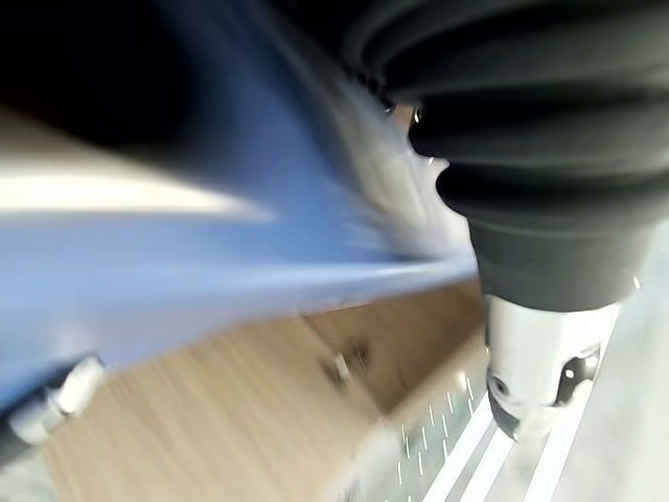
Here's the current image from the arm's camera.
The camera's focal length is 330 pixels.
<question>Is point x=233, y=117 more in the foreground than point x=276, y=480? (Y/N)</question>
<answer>Y</answer>
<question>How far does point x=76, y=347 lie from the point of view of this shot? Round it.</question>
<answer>Its depth is about 16 centimeters.</answer>
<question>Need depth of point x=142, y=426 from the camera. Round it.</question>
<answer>Roughly 51 centimeters.</answer>
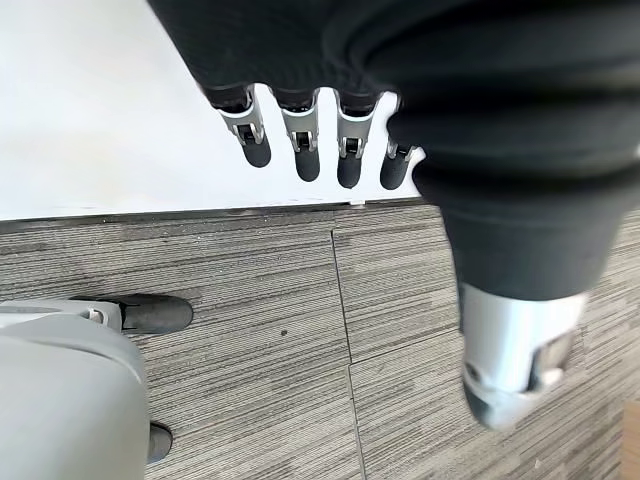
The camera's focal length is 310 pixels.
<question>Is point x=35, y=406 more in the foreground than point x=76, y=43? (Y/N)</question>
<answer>Y</answer>
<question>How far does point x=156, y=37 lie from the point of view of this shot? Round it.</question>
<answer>Its depth is about 22 centimeters.</answer>
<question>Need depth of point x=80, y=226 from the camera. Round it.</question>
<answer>Roughly 49 centimeters.</answer>
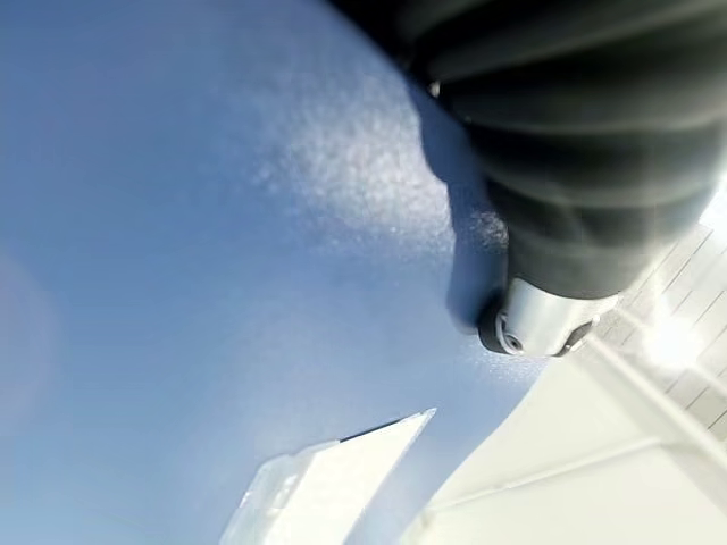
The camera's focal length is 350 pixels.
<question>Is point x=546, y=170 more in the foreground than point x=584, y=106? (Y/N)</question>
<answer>N</answer>
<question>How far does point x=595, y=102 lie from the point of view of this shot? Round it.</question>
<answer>Its depth is about 11 centimeters.</answer>
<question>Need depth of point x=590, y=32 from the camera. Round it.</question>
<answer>Roughly 10 centimeters.</answer>
